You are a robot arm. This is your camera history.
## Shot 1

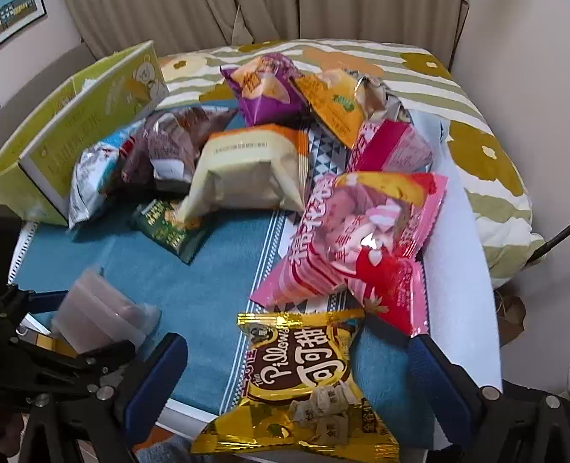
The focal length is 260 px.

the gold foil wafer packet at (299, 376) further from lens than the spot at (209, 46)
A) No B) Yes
A
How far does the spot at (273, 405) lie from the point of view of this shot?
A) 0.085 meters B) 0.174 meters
A
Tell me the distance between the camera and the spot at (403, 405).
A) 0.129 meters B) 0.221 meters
A
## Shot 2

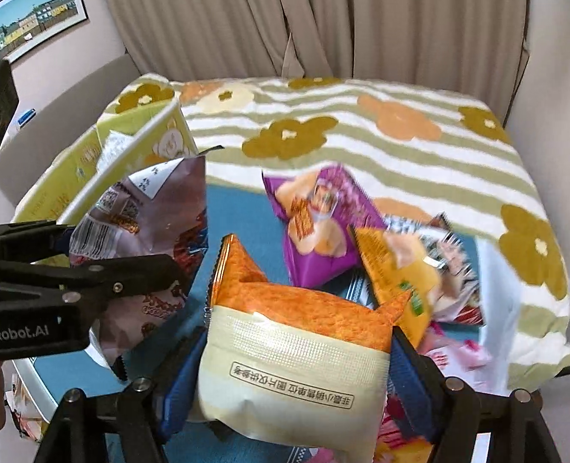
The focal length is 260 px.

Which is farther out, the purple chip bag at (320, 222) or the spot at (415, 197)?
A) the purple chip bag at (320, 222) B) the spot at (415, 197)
B
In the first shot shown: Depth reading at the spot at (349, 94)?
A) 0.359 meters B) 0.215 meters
B
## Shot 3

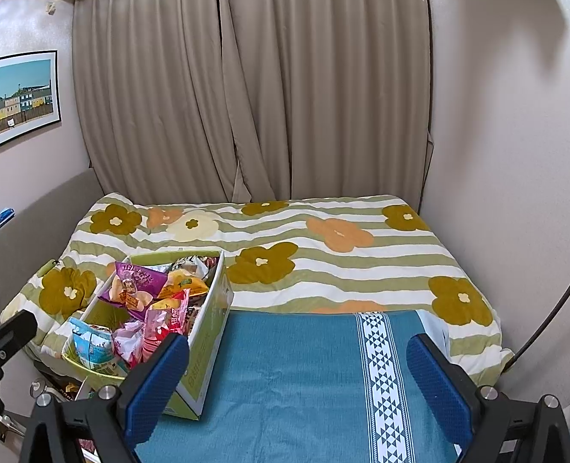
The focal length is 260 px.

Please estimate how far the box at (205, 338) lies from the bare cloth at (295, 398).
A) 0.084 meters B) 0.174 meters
B
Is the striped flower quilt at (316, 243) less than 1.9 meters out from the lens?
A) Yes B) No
A
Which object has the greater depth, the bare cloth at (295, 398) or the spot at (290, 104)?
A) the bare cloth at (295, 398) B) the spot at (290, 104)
B
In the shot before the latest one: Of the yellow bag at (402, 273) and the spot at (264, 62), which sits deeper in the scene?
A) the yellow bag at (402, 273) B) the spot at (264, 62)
B
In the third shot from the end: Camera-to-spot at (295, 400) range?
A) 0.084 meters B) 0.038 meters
A
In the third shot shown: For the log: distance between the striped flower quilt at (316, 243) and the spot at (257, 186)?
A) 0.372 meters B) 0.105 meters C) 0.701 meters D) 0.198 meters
C
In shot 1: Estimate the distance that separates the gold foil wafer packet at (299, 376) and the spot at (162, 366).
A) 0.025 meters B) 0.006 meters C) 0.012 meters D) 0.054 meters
D
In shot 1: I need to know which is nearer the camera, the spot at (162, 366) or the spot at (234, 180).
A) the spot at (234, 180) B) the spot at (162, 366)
B
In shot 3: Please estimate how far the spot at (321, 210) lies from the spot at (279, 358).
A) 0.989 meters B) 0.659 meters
A
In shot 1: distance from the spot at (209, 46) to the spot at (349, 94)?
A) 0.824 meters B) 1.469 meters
B
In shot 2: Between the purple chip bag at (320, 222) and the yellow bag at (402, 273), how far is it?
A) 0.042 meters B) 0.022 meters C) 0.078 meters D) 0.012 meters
C
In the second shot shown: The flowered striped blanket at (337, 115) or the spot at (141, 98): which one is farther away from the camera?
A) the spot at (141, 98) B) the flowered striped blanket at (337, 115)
A
